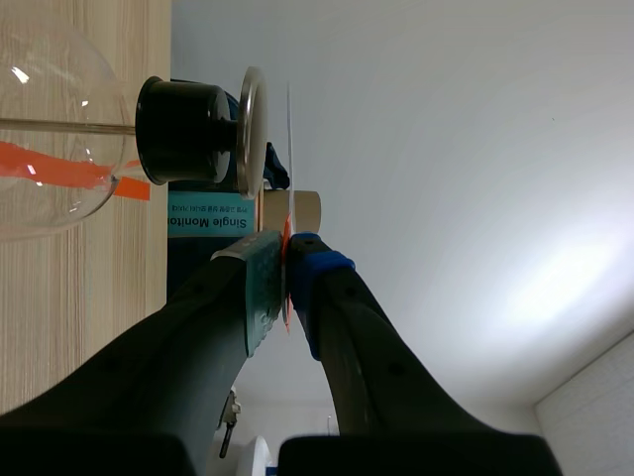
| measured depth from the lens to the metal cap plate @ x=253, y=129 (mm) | 132 |
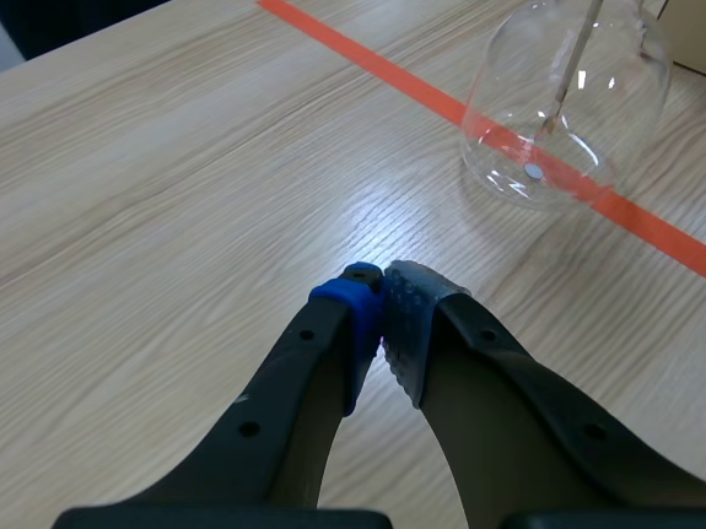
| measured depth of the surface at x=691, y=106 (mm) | 320 |
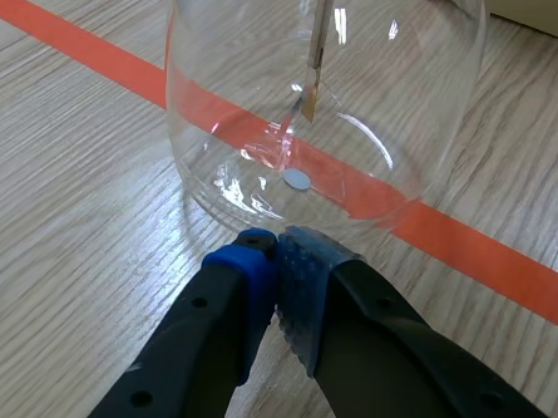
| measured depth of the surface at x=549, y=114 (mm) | 226 |
